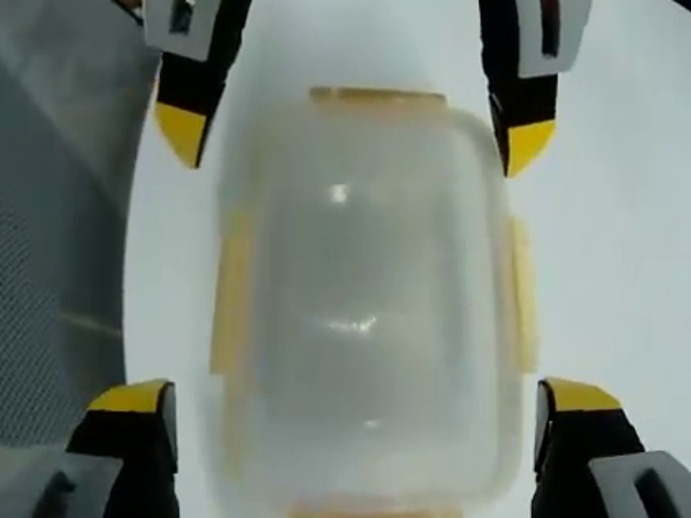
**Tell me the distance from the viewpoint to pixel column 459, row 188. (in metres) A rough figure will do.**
About 0.21m.

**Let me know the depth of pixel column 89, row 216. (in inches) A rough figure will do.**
About 8in.

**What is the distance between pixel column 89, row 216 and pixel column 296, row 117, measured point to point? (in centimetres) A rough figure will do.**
About 17cm.

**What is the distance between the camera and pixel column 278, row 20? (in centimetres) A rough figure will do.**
About 25cm.

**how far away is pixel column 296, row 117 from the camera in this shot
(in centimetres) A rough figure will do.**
About 22cm.

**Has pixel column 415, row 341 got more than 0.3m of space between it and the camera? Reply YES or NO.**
NO.

